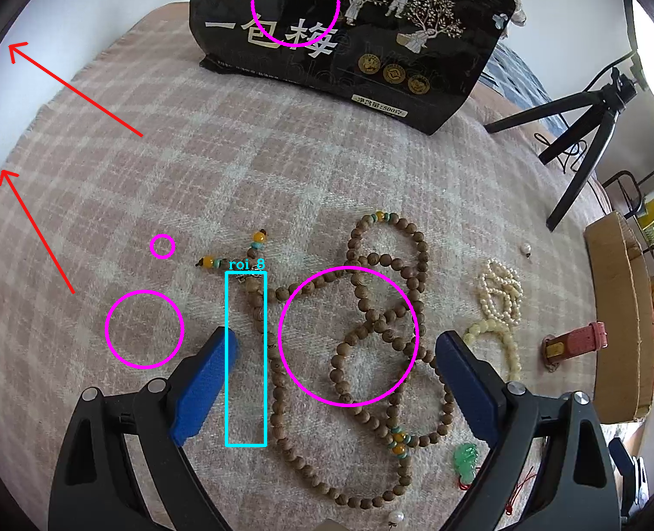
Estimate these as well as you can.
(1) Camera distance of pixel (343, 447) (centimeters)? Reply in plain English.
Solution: Its depth is about 10.7 centimetres.
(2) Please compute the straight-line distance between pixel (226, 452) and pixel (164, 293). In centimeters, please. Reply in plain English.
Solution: They're about 8.1 centimetres apart.
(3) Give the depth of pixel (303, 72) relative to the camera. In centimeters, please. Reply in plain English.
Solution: I'd say 16.8 centimetres.
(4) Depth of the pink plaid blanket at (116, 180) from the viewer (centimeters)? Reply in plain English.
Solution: About 12.3 centimetres from the camera.
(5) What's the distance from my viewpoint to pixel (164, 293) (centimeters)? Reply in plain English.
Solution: It's 11.2 centimetres away.
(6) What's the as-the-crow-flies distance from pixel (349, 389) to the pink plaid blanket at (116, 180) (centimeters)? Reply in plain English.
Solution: It's about 18.1 centimetres.
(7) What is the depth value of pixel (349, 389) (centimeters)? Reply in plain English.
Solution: It's 11.4 centimetres away.
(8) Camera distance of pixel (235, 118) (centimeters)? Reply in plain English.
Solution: 15.7 centimetres from the camera.
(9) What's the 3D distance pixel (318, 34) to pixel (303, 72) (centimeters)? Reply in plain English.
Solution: It's about 3.6 centimetres.
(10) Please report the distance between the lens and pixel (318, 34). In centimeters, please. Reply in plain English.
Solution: It's about 13.9 centimetres away.
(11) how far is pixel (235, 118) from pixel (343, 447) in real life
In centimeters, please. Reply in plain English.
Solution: Just about 21.0 centimetres.
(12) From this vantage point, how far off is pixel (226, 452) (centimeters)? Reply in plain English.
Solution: About 9.5 centimetres.
